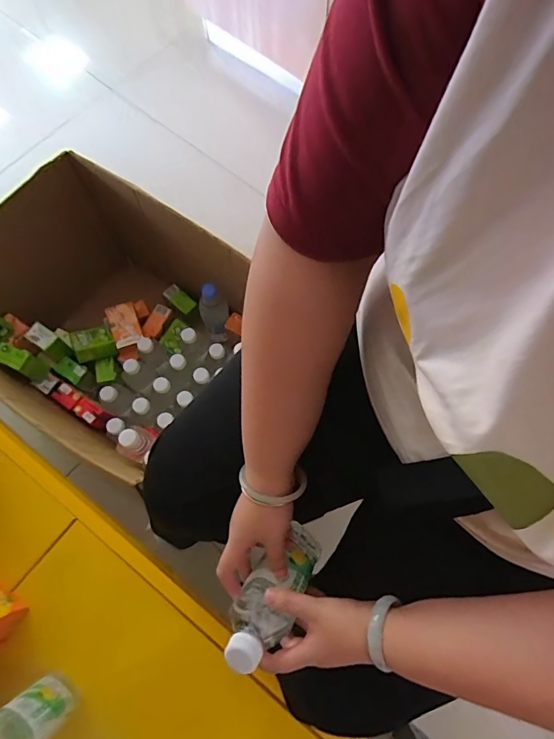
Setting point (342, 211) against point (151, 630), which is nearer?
point (342, 211)

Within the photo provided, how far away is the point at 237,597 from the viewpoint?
422 mm

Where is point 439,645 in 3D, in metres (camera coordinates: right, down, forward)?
(0.129, 0.217, 0.318)

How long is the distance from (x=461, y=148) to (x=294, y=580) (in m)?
0.412

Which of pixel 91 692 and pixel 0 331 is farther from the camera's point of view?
pixel 0 331

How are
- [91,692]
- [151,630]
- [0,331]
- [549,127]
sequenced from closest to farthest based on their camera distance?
[549,127]
[91,692]
[151,630]
[0,331]

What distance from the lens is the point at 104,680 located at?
1.848ft

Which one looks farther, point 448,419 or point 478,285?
point 448,419

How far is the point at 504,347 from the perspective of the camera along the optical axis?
18.4cm

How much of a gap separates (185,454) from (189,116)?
1.681 metres

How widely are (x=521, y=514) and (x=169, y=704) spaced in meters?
0.572

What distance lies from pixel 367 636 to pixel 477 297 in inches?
12.28

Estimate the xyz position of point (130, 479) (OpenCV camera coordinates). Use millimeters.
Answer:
(-224, 174, 658)

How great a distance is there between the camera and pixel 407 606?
1.193 ft

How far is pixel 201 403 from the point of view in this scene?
0.514 m

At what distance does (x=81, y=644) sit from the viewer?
1.926ft

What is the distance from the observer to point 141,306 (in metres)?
1.090

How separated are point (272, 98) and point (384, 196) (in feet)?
4.987

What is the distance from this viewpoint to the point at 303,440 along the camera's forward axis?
38.9 centimetres

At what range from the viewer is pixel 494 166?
0.162 meters

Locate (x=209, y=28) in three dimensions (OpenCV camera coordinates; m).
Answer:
(-0.231, -1.211, 1.540)

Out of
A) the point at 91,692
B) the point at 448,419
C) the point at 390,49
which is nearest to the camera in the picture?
the point at 390,49

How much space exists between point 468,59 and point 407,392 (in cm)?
22.5
